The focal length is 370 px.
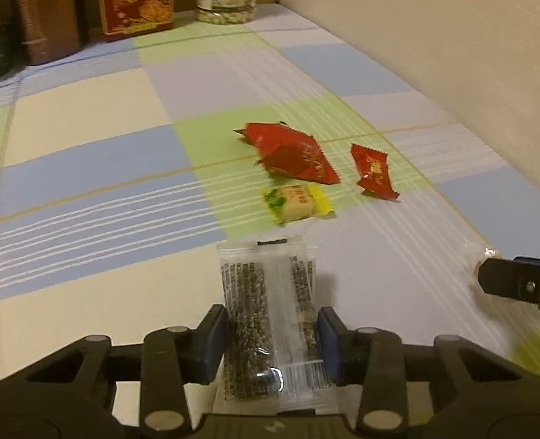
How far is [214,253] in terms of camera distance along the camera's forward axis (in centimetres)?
23.0

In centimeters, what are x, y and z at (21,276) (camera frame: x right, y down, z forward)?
(-16.4, 3.7, 20.5)

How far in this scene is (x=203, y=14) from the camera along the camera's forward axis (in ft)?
1.708

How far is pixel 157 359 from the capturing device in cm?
8.4

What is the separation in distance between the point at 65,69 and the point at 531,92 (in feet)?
1.787

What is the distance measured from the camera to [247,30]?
0.513 meters

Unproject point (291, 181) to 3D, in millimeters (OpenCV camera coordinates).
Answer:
(16, -29, 281)

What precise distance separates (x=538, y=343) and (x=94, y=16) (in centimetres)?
69.1

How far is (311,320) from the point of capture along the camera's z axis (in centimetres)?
14.8

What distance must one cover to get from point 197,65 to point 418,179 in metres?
0.287

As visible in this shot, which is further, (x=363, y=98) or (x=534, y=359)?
(x=363, y=98)

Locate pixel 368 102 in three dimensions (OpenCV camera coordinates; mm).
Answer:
(106, -127, 381)

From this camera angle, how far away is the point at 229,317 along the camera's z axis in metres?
0.147

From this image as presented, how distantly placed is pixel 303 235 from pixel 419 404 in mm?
129

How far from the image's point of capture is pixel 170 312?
0.654 feet

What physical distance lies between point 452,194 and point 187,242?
8.48 inches

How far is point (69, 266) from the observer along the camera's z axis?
214 millimetres

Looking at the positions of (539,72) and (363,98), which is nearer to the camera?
(539,72)

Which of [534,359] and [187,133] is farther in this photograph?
[187,133]

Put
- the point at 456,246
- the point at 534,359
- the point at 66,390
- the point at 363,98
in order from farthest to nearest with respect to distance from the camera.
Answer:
the point at 363,98, the point at 456,246, the point at 534,359, the point at 66,390

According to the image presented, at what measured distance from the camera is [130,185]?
0.268 meters

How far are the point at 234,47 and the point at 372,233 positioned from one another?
0.342 m

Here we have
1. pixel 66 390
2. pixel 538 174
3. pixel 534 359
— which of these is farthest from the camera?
pixel 538 174
